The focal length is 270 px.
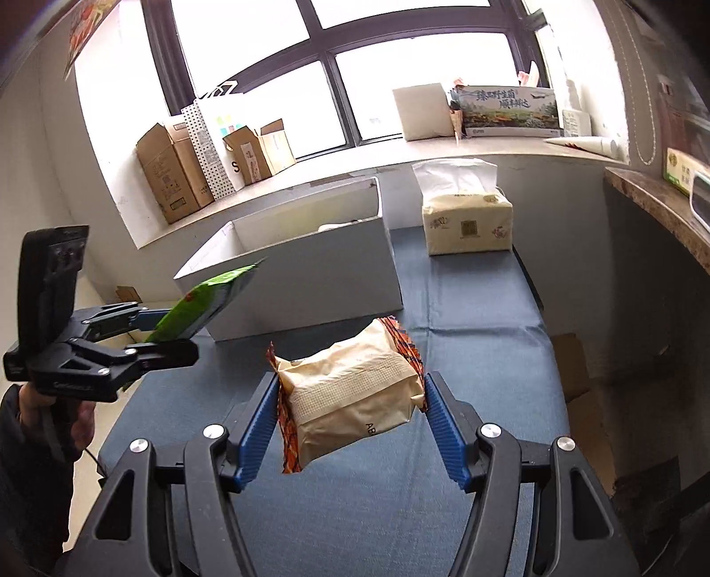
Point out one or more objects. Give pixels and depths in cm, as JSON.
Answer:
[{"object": "tissue pack", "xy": [466, 227], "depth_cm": 35.5}, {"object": "green seaweed packet", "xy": [209, 298], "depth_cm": 14.2}, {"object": "blue cloth", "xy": [466, 355], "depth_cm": 24.6}, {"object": "beige snack bag", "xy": [355, 400], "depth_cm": 10.8}]

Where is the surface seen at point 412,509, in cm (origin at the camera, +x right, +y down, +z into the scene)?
(4.5, 14.5, 15.3)

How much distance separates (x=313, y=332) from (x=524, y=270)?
44.7 cm

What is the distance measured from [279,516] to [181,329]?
0.541 ft

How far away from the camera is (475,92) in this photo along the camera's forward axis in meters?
0.499

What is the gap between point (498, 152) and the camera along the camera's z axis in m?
0.385

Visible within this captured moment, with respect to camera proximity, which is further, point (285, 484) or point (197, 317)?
point (285, 484)

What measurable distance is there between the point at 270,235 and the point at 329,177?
163 mm

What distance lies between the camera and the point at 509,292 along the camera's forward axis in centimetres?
29.4

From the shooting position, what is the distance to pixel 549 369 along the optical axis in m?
0.201

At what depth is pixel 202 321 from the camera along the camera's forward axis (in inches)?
6.15

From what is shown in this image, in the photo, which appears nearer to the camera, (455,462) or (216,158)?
(455,462)

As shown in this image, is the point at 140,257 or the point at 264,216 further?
the point at 140,257

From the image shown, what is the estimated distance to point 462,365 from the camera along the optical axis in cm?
23.9

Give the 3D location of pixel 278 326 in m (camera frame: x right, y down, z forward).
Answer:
(-0.095, 0.025, 0.354)

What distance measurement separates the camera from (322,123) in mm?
909

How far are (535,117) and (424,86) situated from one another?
334mm

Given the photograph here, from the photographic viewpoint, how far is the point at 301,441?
0.097 metres
